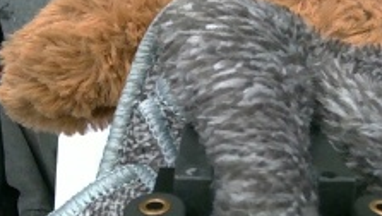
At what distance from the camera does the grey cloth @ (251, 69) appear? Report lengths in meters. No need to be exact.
Its depth is about 0.08 m.
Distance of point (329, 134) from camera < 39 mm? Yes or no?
no
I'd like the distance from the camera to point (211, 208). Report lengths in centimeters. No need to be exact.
It's roughly 7 cm from the lens.
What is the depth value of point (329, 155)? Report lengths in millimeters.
About 82 mm from the camera.
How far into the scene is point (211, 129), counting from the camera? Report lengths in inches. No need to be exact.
I'd say 3 in.
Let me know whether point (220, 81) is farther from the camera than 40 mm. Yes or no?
yes
